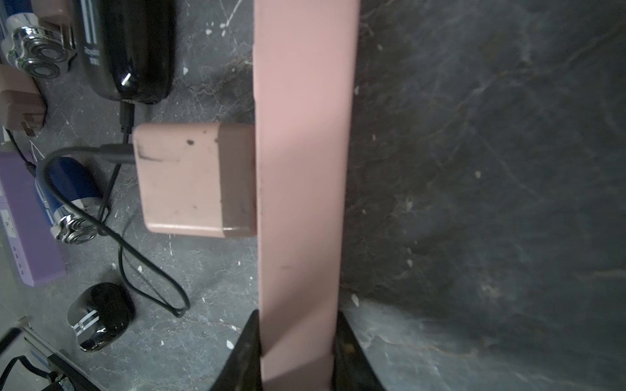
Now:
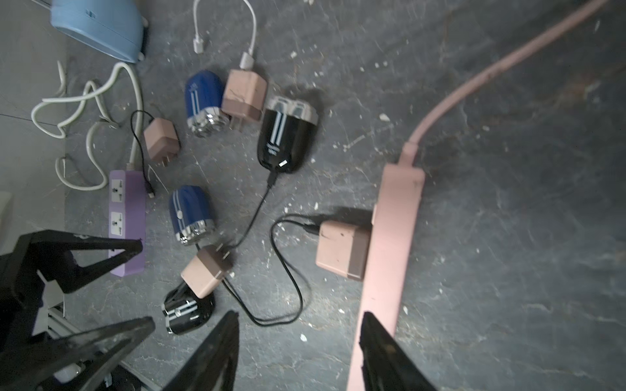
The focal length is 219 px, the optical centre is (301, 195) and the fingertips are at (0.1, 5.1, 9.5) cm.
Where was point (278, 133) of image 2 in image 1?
[90, 22]
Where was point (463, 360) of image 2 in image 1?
[458, 377]
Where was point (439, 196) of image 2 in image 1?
[391, 75]
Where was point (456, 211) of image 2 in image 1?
[428, 98]
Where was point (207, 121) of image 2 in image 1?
[26, 40]
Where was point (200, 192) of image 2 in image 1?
[71, 163]
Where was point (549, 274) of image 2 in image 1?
out of view
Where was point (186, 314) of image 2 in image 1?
[90, 326]
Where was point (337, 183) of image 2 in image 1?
[224, 102]
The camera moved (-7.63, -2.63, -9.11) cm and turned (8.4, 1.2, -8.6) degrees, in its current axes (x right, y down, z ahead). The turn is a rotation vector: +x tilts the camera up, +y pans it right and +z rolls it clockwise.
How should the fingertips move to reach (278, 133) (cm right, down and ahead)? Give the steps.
Same point in image 1: (90, 22)
Lens distortion: small
With the camera's turn undone = (90, 22) rotated by (-8.4, -1.2, 8.6) degrees = (128, 40)
Disparity in x = 128 - 278 = -150 px
Pixels from centre = 128 - 301 = -173 px
Depth = (focal length * move right - pixels from centre * move ahead) / disparity = (219 * (-7.63) - (-173) * (-9.11)) / (-150) = (-1670.97 - 1576.03) / (-150) = -3247 / (-150) = 21.6 cm
Right of the camera ~ -2.3 cm
Down from the camera ~ -5.7 cm
Offset = (right, down, depth) - fingertips = (-2.3, -5.7, 21.6) - (0.1, 5.1, 9.5) = (-2.4, -10.8, 12.1) cm
Between the fingers? no
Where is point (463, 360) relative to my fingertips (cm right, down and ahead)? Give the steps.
Same point in image 1: (458, 377)
Lens distortion: small
With the camera's turn undone = (458, 377) rotated by (-8.4, -1.2, 8.6) degrees = (440, 462)
Disparity in y = 462 - 360 = 102 px
Pixels from centre = 462 - 195 = 267 px
Depth = (focal length * move down - pixels from centre * move ahead) / disparity = (219 * (-2.63) - 267 * (-9.11)) / 102 = (-575.97 - (-2432.37)) / 102 = 1856.4 / 102 = 18.2 cm
Right of the camera ~ 13.6 cm
Down from the camera ~ 12.8 cm
Offset = (right, down, depth) - fingertips = (13.6, 12.8, 18.2) - (0.1, 5.1, 9.5) = (13.5, 7.7, 8.7) cm
Between the fingers? no
